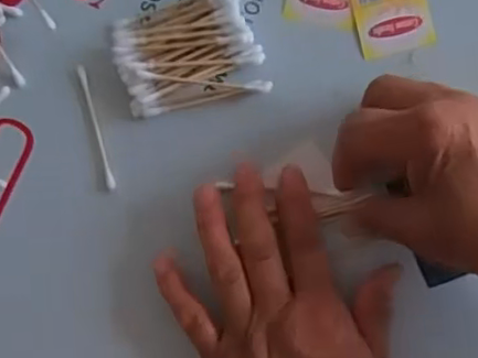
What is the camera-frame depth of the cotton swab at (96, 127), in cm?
38.7
